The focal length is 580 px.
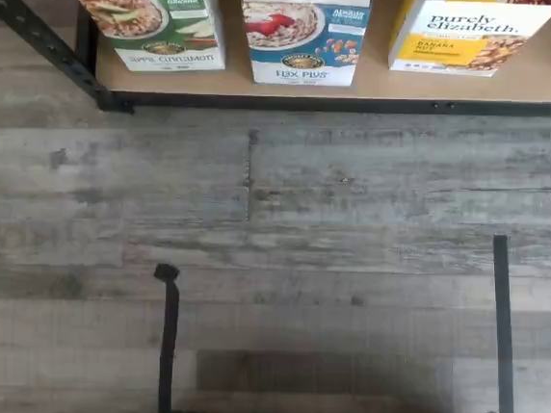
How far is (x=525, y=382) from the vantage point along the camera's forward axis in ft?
2.56

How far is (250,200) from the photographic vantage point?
82.5 centimetres

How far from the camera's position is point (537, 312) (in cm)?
79.0

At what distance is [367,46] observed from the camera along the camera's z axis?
30.06 inches

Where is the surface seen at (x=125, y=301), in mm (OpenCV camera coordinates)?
(-213, 135, 822)

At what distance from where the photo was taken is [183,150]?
839 millimetres

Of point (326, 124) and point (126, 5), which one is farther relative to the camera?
point (326, 124)

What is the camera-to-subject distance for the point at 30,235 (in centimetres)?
83.8

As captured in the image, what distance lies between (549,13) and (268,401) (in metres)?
0.58

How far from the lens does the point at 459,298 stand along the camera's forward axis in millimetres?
796

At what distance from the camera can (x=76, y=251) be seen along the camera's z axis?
832 mm

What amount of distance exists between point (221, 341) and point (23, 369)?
28.2 cm

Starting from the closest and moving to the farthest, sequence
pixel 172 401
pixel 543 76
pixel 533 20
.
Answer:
pixel 533 20, pixel 543 76, pixel 172 401

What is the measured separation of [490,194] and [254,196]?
328mm

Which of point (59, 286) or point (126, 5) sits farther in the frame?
point (59, 286)

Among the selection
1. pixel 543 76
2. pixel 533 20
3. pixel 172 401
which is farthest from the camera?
pixel 172 401

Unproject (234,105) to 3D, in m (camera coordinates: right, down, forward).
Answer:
(-0.058, -0.142, 0.820)

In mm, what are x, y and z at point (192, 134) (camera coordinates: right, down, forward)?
(-121, -104, 841)

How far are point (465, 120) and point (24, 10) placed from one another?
575 mm

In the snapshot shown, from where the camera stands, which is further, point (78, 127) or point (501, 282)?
point (78, 127)

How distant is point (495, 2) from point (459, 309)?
41.1cm

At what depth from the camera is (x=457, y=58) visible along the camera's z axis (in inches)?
27.36

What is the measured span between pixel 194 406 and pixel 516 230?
507 millimetres
